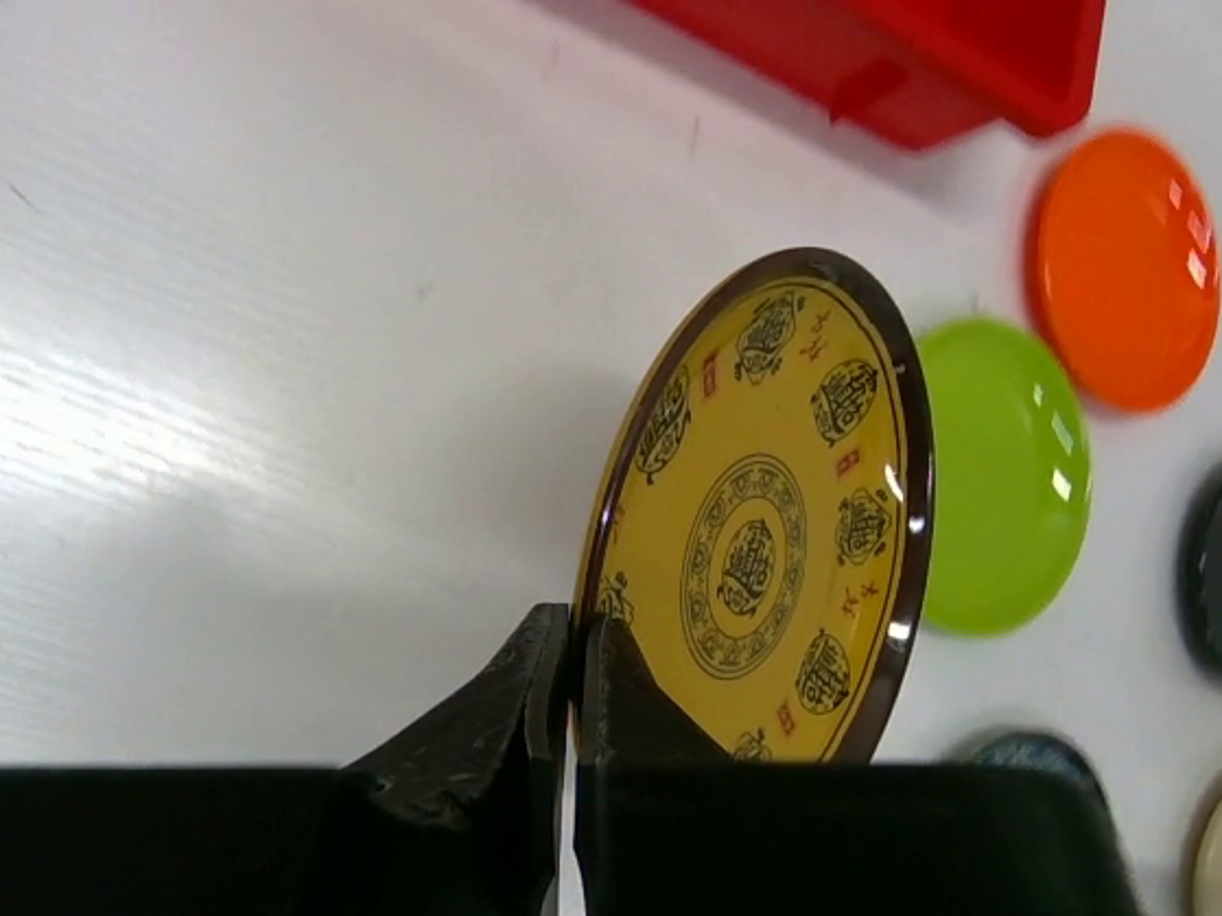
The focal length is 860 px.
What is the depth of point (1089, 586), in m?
0.462
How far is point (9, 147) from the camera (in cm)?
24.1
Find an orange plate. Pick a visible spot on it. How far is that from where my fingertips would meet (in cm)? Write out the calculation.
Where the fingertips would meet: at (577, 629), depth ≈ 14.9 cm
Orange plate: at (1124, 252), depth ≈ 45.9 cm
Ahead = object depth − fingertip depth = 45.9 − 14.9 = 31.0 cm
Right of the fingertips ≈ 28.3 cm
Down from the fingertips ≈ -16.8 cm
Distance = √(ahead² + right² + down²) = √(31.0² + 28.3² + (-16.8)²) = 45.2 cm
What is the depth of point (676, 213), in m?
0.340
